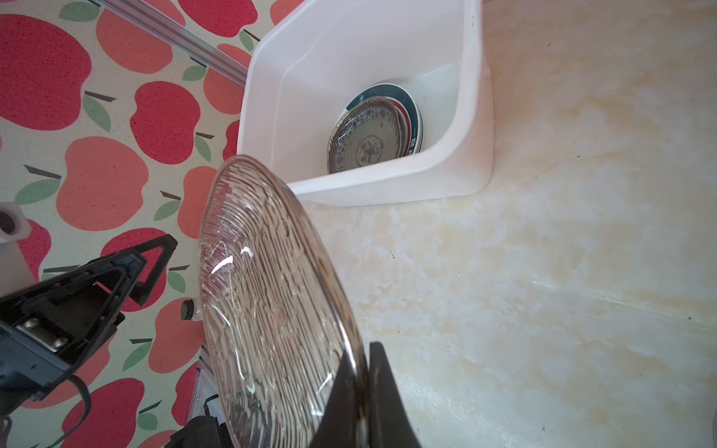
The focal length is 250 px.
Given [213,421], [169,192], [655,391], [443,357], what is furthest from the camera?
[169,192]

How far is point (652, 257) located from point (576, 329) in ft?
0.291

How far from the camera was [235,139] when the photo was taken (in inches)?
29.66

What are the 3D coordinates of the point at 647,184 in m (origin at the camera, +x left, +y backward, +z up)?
(-0.267, -0.234, 0.025)

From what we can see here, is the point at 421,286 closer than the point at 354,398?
No

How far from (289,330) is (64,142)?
0.682 metres

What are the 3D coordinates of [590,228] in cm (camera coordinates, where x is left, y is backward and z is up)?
(-23.1, -25.4, -1.4)

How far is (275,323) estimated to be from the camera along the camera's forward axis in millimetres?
142

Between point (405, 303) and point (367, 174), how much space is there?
0.223m

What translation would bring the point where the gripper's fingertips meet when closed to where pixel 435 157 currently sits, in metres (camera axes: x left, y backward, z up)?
(-0.053, -0.083, 0.087)

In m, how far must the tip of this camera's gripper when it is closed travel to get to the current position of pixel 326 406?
0.030

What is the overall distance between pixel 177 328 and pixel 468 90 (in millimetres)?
848

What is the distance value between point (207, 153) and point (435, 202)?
648 mm

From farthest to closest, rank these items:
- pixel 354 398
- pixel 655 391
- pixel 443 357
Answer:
pixel 443 357 → pixel 655 391 → pixel 354 398

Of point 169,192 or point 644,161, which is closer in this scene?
point 644,161

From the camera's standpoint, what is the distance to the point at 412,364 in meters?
0.345

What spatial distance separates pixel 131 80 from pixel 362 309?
27.17 inches

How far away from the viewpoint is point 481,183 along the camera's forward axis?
30.3 cm

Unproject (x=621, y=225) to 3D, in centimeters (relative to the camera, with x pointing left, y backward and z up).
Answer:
(-24.9, -24.0, -1.1)

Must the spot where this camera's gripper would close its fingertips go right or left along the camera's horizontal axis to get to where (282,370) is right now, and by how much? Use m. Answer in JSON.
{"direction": "left", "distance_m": 0.044}

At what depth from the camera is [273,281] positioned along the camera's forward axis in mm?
138

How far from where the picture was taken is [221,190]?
151 millimetres

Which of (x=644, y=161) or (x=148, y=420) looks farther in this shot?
(x=148, y=420)

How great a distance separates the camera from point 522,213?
11.49 inches

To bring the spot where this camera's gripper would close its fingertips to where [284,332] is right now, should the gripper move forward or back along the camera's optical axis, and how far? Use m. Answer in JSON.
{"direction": "forward", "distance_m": 0.043}

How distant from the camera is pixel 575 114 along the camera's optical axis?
27.5 cm

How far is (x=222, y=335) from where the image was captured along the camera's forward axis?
17.4 cm
